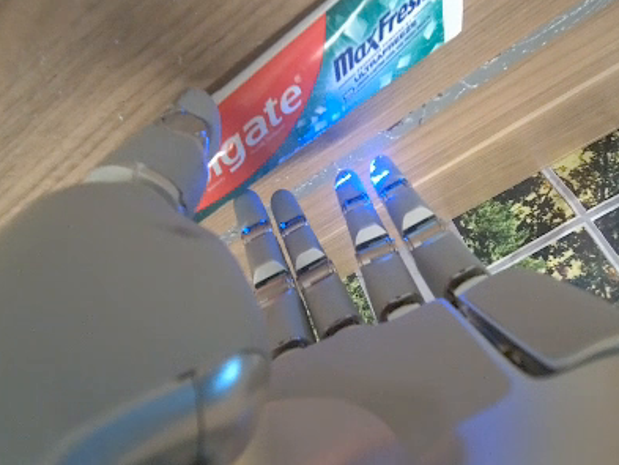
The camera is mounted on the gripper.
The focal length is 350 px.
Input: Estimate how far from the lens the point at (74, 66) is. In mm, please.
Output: 130 mm
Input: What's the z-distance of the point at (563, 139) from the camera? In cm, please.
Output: 35.5 cm
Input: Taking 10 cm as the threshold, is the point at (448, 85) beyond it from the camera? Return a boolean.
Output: True
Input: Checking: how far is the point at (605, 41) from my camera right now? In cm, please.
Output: 22.8 cm
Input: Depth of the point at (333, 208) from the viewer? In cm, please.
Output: 29.8 cm
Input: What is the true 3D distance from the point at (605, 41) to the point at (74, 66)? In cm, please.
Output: 30.7 cm
